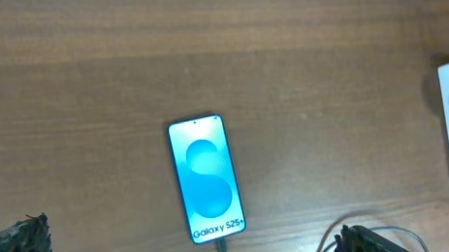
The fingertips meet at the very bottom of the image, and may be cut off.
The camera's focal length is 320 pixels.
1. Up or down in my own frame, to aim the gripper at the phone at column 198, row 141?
Down.
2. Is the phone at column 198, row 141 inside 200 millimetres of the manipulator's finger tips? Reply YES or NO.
NO.
